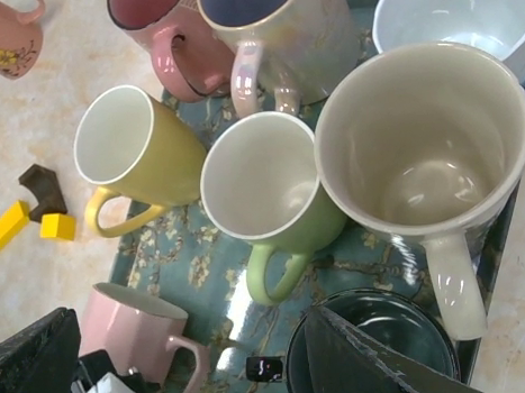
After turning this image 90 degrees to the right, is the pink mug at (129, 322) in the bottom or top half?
top
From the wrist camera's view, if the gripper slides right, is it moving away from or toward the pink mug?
away from
